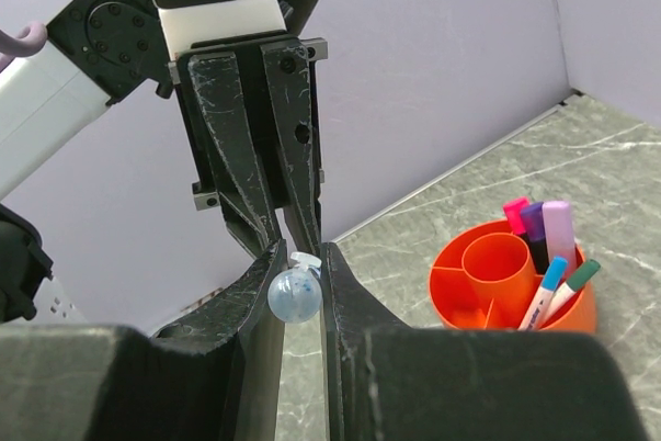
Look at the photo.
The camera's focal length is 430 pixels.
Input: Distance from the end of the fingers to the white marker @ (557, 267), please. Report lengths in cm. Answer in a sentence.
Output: The distance from the fingertips to the white marker @ (557, 267) is 32.2cm.
